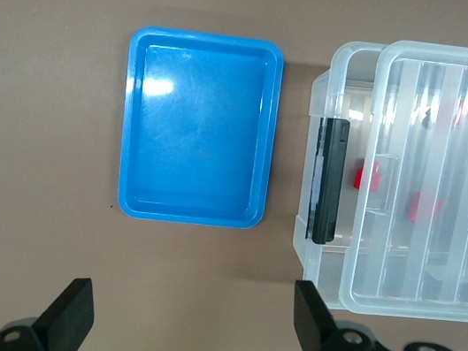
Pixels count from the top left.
* **the shallow blue plastic tray - width:** 26.8 centimeters
* **measured depth of the shallow blue plastic tray:** 62.3 centimeters
